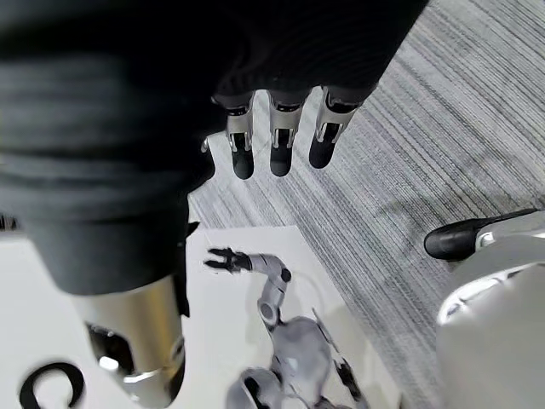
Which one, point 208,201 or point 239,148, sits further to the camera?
point 208,201

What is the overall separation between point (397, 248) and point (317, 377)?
1.033 feet

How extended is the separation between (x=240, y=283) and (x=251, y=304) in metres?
0.035

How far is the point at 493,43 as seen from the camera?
1.537 ft

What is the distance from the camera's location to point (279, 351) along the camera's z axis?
369 mm

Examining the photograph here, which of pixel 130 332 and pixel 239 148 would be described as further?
pixel 239 148

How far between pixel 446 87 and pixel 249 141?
21.44 inches

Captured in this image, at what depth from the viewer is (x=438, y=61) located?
0.510m

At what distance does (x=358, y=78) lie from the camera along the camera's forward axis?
0.262 feet

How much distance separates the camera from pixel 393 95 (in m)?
0.548

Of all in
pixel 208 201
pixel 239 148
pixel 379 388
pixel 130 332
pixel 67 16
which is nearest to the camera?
pixel 67 16

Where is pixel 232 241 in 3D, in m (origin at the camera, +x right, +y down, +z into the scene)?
(-0.055, 0.047, 0.444)

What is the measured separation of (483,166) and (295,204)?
1.277ft

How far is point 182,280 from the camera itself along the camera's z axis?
0.080 metres

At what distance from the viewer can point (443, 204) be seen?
512 mm

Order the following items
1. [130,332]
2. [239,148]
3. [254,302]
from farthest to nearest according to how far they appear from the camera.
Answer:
[254,302] > [239,148] > [130,332]

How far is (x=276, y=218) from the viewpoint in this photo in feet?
2.313

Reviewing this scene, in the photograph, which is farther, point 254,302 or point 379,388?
point 379,388

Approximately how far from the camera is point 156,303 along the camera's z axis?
0.239ft

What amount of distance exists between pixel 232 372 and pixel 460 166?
54.0 centimetres

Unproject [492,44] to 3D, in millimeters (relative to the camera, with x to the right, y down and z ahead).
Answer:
(429, -319, 469)

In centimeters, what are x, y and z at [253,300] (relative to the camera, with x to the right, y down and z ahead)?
(-1.7, 13.2, 39.1)

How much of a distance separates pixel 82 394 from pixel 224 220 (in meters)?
0.618
